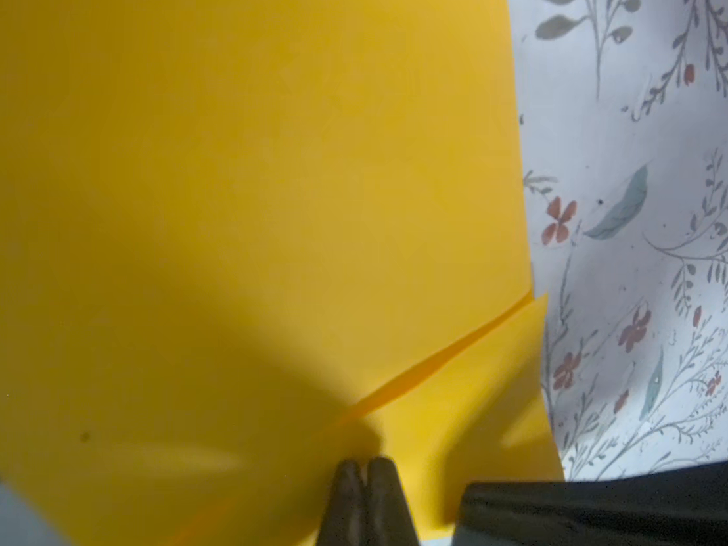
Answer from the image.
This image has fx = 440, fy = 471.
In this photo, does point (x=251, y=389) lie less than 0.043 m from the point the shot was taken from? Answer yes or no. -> No.
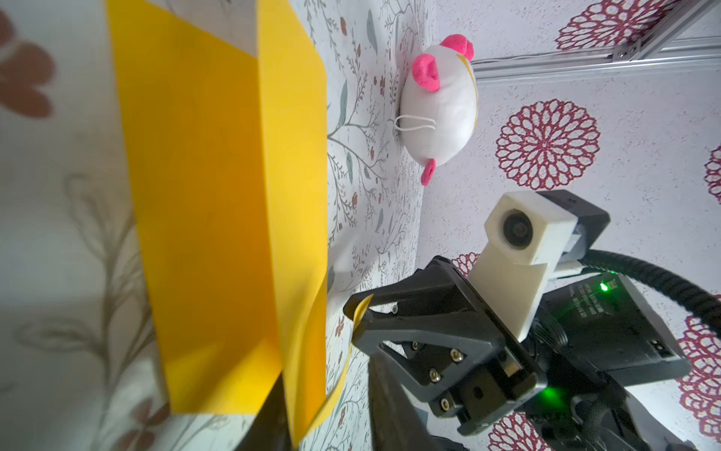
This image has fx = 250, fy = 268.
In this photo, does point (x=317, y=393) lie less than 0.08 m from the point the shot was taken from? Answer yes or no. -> No.
